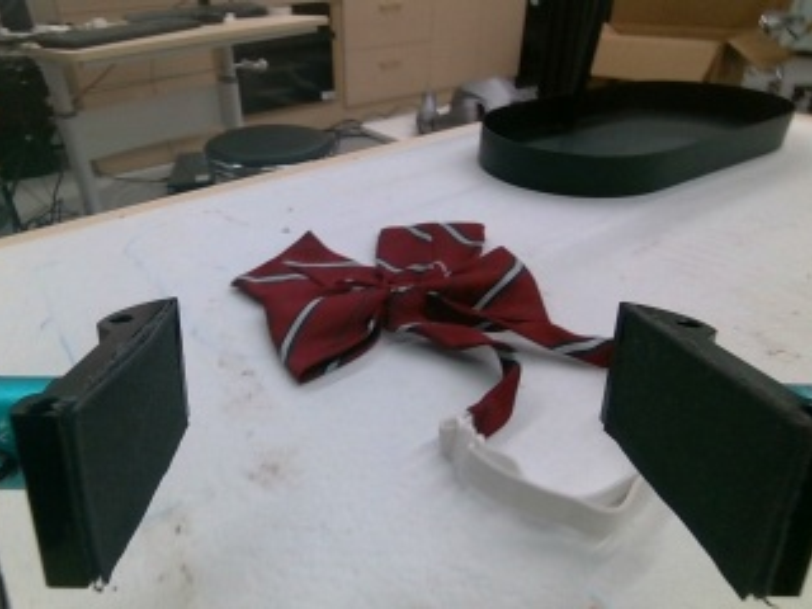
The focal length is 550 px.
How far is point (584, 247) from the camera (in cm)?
32.0
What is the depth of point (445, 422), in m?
0.191
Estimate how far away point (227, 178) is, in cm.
123.3
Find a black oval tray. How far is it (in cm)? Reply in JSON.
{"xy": [617, 140], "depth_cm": 49.0}
